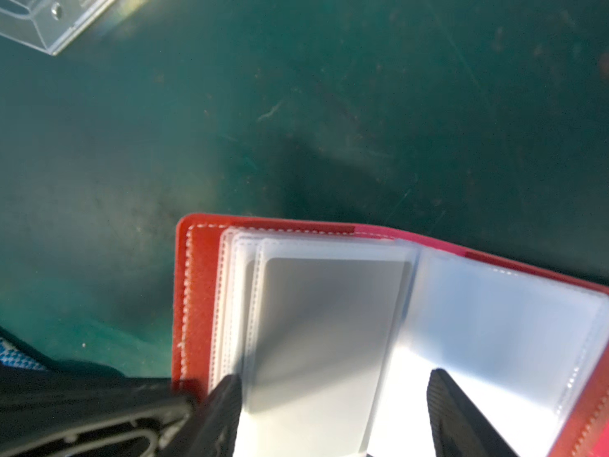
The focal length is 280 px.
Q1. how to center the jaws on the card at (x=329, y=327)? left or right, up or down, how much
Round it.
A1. 0.00 m left / 0.02 m up.

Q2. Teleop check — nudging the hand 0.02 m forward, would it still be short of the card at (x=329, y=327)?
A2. Nope.

